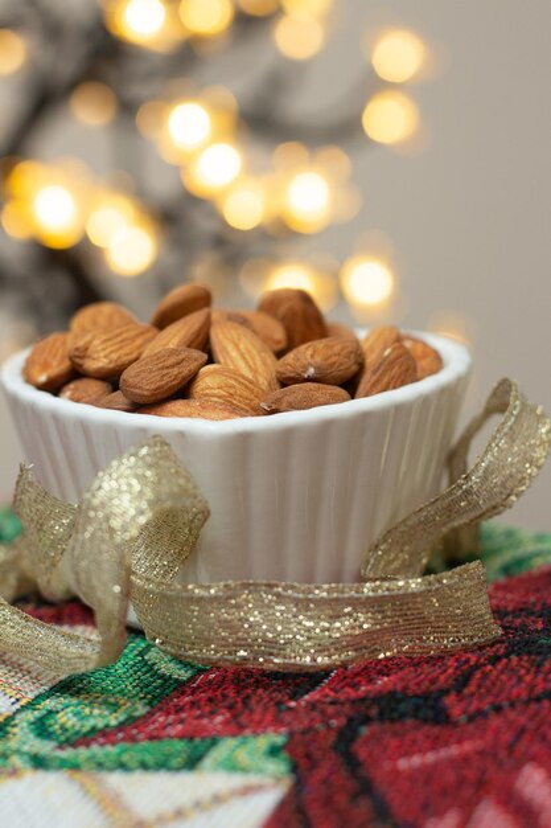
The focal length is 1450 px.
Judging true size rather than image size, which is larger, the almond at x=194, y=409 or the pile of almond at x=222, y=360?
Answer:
the pile of almond
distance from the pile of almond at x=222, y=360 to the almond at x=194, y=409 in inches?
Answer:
0.9in
